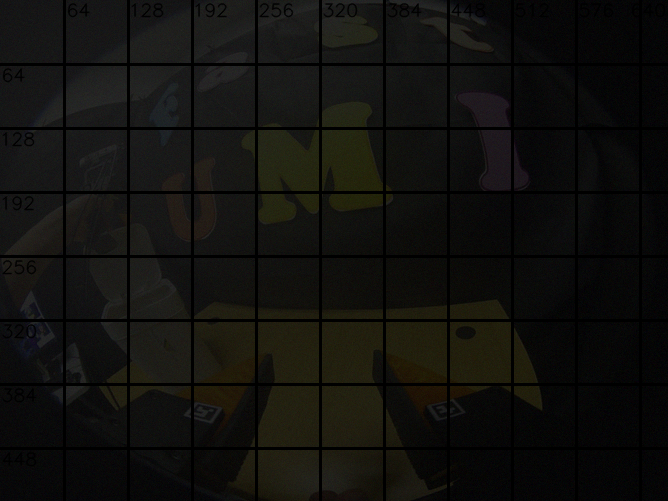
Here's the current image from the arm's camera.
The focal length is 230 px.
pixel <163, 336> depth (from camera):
30.4 cm.
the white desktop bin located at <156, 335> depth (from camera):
29.2 cm.
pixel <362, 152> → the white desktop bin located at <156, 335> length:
60.3 cm.
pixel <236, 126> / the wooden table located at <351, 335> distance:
73.0 cm.
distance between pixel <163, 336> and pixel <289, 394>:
28.9 cm.
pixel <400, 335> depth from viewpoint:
51.6 cm.
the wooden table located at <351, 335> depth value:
54.9 cm.
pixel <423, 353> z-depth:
43.1 cm.
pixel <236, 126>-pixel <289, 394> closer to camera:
Pixel <289, 394>.
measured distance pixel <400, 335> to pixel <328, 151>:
53.5 cm.
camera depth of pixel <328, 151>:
46.2 cm.
